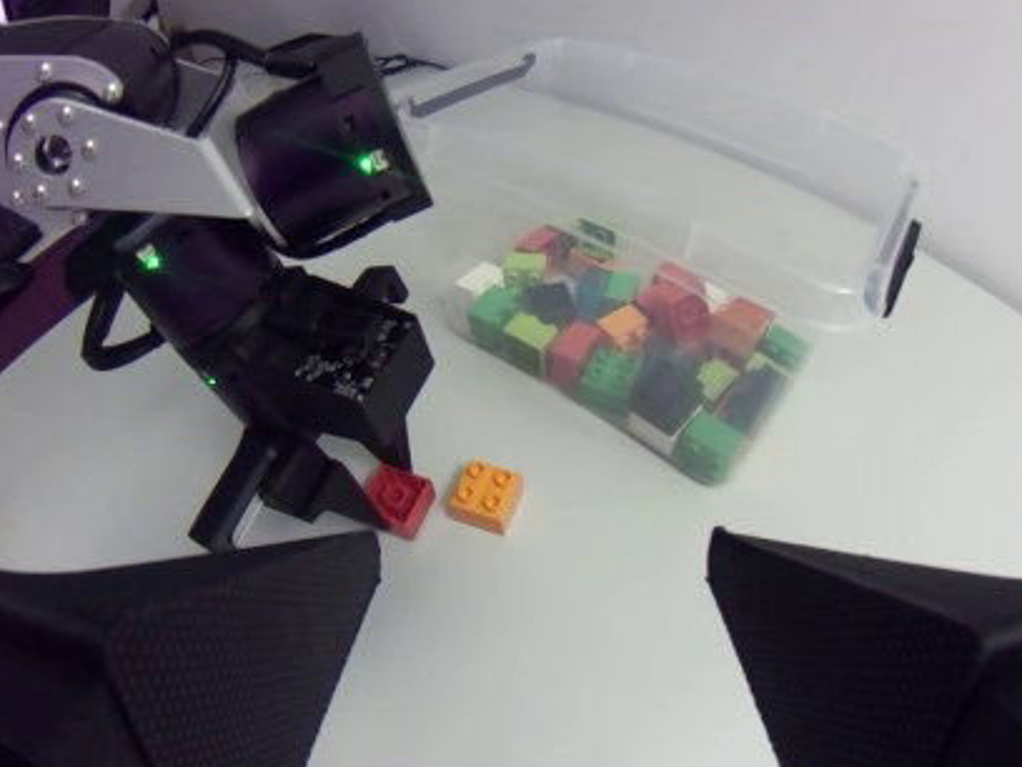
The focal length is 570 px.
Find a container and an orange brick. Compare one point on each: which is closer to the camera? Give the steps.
Container: at (670, 229), depth ≈ 20.2 cm
Orange brick: at (482, 502), depth ≈ 30.3 cm
Compare the depths: 20.2 < 30.3
Closer to the camera: container
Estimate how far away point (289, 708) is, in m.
0.06
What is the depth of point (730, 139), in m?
0.34
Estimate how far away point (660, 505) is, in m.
0.32
